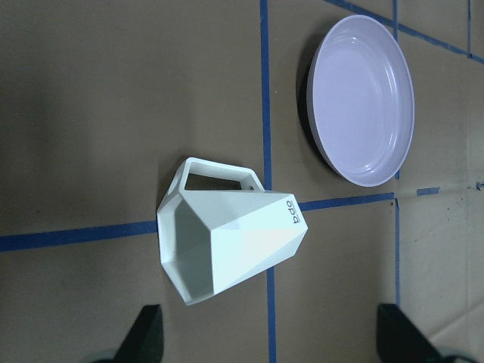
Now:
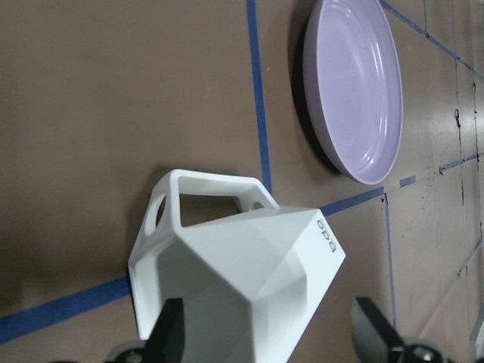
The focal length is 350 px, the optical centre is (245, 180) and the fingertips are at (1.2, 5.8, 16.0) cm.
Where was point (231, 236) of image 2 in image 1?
[214, 198]
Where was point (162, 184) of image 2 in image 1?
[182, 166]
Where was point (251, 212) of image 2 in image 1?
[241, 190]
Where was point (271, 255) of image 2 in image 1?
[237, 212]
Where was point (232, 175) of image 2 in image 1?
[236, 165]
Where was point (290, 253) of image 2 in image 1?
[253, 214]
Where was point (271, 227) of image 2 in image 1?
[246, 197]
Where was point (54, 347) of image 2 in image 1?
[109, 252]
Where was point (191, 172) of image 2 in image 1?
[202, 160]
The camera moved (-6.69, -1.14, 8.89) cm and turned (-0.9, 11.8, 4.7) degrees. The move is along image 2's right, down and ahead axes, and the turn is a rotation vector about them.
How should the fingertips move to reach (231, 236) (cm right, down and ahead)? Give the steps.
Match in image 1: (214, 198)
Lens distortion: small
With the camera's turn undone = (214, 198) rotated by (0.9, -11.8, -4.7) degrees = (141, 199)
Shift in x = 141 - 231 = -90 px
Pixels from centre = 141 - 245 = -104 px
Depth = (focal length * move right - pixels from centre * move ahead) / shift = (350 * (-6.69) - (-104) * 8.89) / (-90) = (-2341.5 - (-924.56)) / (-90) = -1416.94 / (-90) = 15.7 cm
Right of the camera = (x - centre x) * depth / focal length = (231 - 245) * 15.7 / 350 = -0.6 cm
Down from the camera = (y - centre y) * depth / focal length = (236 - 180) * 15.7 / 350 = 2.5 cm
Offset = (right, down, depth) - fingertips = (-0.6, 2.5, 15.7) - (1.2, 5.8, 16.0) = (-1.8, -3.3, -0.3) cm
Between the fingers? no
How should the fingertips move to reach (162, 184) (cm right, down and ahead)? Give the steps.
Match in image 1: (182, 166)
Lens distortion: small
With the camera's turn undone = (182, 166) rotated by (0.9, -11.8, -4.7) degrees = (102, 168)
Shift in x = 102 - 162 = -60 px
Pixels from centre = 102 - 245 = -143 px
Depth = (focal length * move right - pixels from centre * move ahead) / shift = (350 * (-6.69) - (-143) * 8.89) / (-60) = (-2341.5 - (-1271.27)) / (-60) = -1070.23 / (-60) = 17.8 cm
Right of the camera = (x - centre x) * depth / focal length = (162 - 245) * 17.8 / 350 = -4.2 cm
Down from the camera = (y - centre y) * depth / focal length = (184 - 180) * 17.8 / 350 = 0.2 cm
Offset = (right, down, depth) - fingertips = (-4.2, 0.2, 17.8) - (1.2, 5.8, 16.0) = (-5.4, -5.6, 1.8) cm
Between the fingers? no
